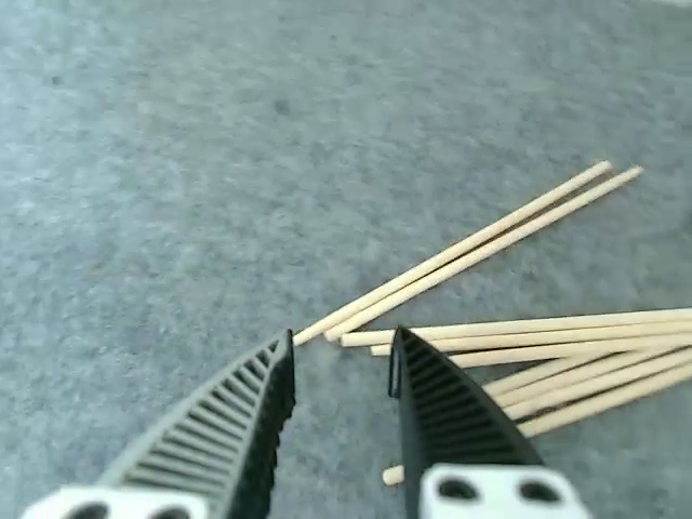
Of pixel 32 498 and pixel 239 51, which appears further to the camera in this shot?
pixel 239 51

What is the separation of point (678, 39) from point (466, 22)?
0.121m

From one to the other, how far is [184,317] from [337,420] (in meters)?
0.076

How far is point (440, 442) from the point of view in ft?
0.288

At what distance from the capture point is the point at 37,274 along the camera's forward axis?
210mm

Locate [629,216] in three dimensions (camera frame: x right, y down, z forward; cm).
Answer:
(13.3, -2.2, 22.8)

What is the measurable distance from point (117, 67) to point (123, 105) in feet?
0.081

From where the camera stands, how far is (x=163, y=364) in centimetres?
19.7

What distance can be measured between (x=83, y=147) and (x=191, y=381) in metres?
0.126

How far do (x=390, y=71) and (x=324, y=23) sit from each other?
0.156 feet

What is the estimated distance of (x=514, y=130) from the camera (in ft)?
0.796

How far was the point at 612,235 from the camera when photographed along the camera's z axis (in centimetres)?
22.5

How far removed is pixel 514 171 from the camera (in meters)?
0.235

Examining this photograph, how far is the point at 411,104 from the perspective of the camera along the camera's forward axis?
0.246 meters

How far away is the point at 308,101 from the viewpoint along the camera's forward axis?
245mm

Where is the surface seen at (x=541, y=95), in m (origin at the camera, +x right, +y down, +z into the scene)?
(0.100, -0.086, 0.251)

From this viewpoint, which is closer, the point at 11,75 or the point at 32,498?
the point at 32,498

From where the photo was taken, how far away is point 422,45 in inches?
10.24

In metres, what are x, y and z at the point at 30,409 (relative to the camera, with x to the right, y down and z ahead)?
(-0.122, 0.057, 0.190)

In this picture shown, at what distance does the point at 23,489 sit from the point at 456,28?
0.290 m
